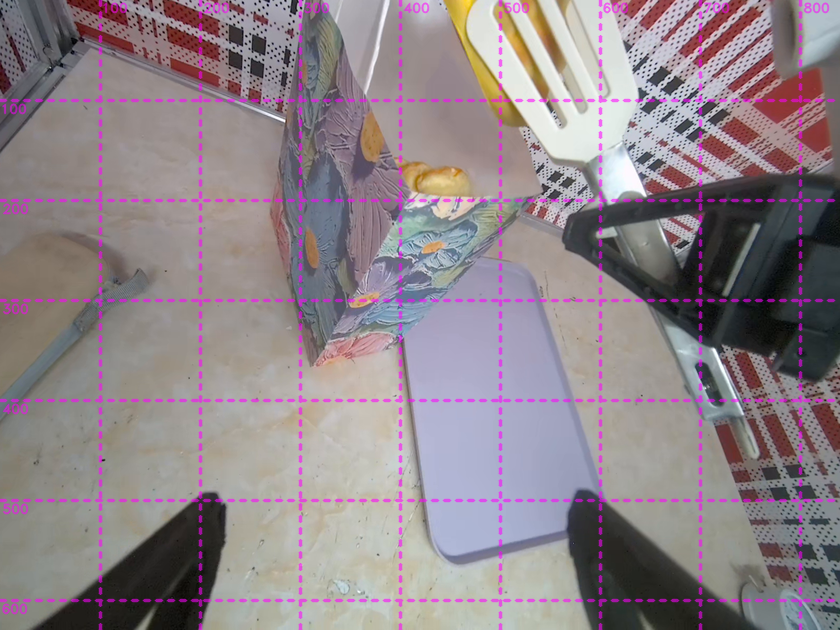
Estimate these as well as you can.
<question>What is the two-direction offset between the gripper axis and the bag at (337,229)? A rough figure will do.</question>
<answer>0.04 metres to the left; 0.02 metres up</answer>
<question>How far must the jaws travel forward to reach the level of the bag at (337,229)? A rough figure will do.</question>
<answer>0.21 metres</answer>
